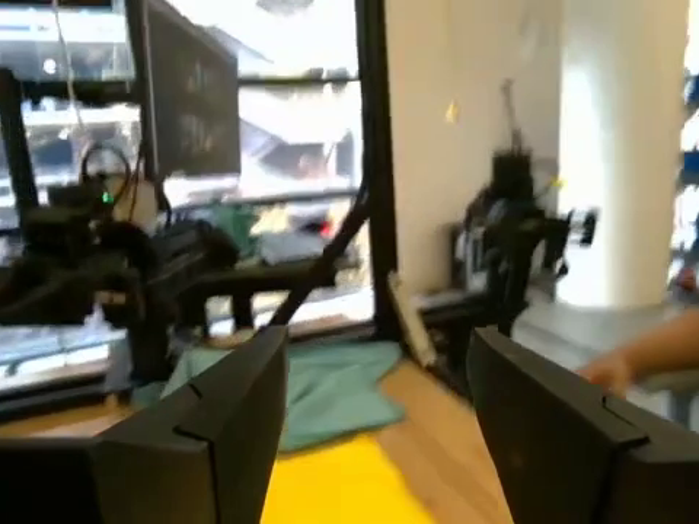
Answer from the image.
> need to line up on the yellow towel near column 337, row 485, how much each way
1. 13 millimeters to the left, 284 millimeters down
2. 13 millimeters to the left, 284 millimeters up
1.
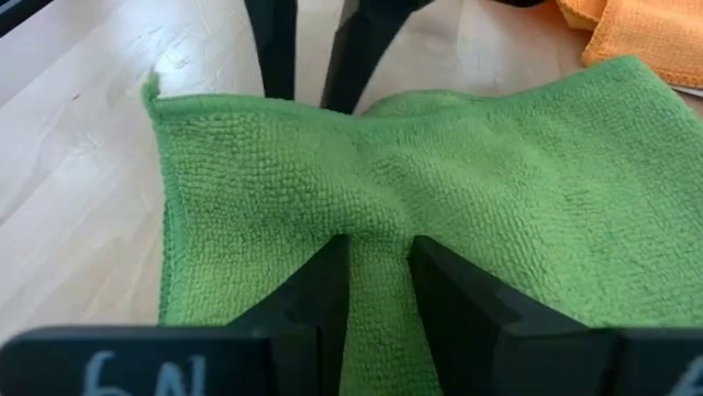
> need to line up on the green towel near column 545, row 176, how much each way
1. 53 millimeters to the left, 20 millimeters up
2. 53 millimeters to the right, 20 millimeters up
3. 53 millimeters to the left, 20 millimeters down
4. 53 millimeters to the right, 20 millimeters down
2.
